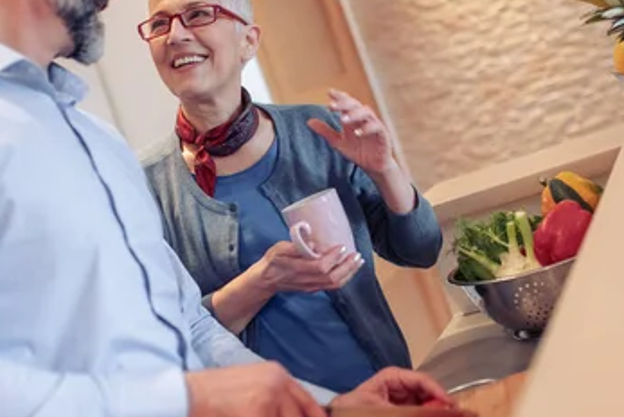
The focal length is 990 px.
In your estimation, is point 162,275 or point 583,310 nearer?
point 583,310

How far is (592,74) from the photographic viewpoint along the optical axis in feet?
11.6

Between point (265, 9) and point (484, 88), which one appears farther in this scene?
point (484, 88)

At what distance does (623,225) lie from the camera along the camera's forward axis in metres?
1.00

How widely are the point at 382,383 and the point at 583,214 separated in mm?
455

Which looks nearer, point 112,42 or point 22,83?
point 22,83

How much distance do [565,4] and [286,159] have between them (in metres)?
2.30

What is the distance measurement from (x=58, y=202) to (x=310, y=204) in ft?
1.13

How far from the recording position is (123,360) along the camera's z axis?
0.88 meters

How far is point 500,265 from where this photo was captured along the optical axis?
1410mm

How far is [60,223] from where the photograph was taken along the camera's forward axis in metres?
0.87

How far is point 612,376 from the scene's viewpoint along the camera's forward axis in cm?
63

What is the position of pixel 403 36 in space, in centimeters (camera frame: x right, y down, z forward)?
(34, -63, 365)

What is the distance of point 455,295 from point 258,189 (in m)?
0.51

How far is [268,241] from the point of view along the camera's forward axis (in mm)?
1440

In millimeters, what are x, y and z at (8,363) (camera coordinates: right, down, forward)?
(-238, 122, 773)

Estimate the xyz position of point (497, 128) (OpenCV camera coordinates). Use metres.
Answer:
(0.67, -0.29, 3.63)

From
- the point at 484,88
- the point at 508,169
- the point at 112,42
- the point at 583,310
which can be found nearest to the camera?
the point at 583,310

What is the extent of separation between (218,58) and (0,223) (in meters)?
0.67

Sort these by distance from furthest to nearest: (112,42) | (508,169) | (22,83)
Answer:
(112,42), (508,169), (22,83)

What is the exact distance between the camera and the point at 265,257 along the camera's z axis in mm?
1280

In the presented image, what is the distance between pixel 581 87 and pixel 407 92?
61 centimetres

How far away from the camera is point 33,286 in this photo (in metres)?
0.85
